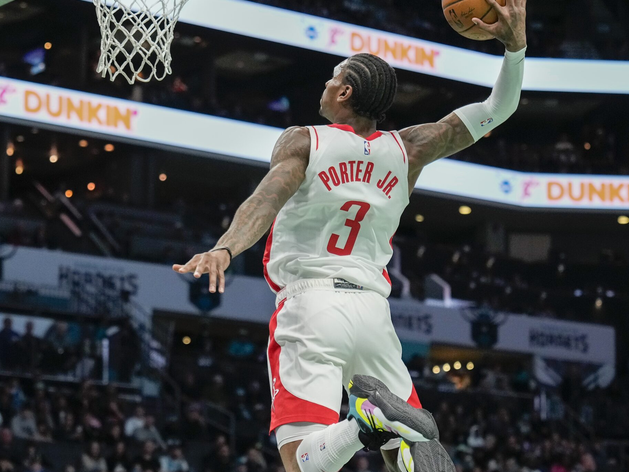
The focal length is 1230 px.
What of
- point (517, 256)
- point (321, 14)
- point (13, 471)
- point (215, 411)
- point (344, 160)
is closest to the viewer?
point (344, 160)

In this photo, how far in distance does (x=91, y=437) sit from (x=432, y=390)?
8601 millimetres

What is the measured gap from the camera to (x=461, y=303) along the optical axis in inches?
1161

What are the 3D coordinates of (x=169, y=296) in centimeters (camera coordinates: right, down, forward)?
(-306, 127, 2590)

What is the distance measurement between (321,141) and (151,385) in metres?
16.1

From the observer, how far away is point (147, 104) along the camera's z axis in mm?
28351

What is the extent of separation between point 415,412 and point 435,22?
30562mm

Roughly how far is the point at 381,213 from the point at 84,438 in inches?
495

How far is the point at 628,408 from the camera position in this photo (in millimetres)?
25650

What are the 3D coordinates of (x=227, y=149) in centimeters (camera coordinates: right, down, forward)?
(-207, -207, 2922)

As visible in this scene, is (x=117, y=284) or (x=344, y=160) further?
(x=117, y=284)

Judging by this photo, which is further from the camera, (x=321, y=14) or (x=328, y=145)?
(x=321, y=14)

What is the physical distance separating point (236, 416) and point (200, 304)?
5.68 metres

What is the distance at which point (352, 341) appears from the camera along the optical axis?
5.37m

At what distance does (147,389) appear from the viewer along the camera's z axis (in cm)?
2088

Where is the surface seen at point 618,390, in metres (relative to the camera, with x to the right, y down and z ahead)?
(6.91, 3.52, 27.97)

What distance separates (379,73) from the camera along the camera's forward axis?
18.3ft

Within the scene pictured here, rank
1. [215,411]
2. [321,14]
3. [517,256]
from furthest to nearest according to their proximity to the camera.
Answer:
[517,256]
[321,14]
[215,411]

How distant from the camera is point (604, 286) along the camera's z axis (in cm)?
3362

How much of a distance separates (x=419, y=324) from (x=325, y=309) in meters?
23.0

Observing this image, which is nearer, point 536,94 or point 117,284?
point 117,284

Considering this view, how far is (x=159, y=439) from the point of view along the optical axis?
1816 centimetres

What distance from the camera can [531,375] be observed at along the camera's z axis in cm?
2959
